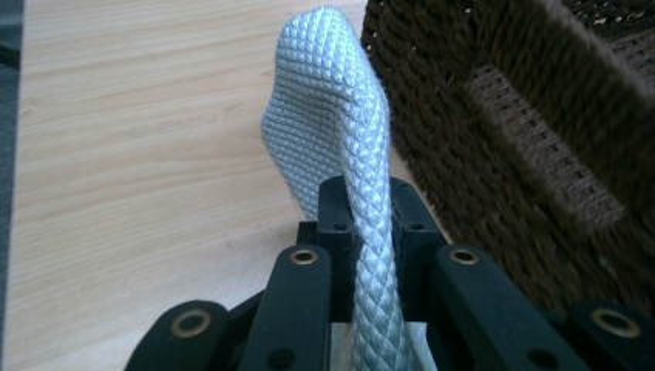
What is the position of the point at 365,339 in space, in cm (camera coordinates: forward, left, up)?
(7.4, -0.9, -3.4)

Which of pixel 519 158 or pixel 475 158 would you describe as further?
pixel 475 158

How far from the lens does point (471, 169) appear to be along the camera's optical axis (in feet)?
0.54

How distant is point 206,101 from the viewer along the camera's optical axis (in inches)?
9.21

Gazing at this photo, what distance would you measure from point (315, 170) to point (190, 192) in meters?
0.11

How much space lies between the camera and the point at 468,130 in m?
0.16

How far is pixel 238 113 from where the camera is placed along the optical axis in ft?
0.76

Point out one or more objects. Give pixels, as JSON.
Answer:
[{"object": "basket", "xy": [541, 139]}]

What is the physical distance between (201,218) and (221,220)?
0.01 m

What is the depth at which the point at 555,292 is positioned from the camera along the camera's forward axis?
0.14 m

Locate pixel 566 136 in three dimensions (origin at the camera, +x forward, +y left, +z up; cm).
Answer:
(11.0, -7.9, 1.6)

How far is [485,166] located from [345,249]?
0.11 metres

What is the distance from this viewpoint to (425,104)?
18.3 cm

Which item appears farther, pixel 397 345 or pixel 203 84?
pixel 203 84

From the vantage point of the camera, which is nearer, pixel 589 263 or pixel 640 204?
pixel 640 204

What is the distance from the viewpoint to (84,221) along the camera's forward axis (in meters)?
0.18

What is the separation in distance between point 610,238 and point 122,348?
202mm

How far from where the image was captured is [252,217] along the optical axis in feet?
0.63
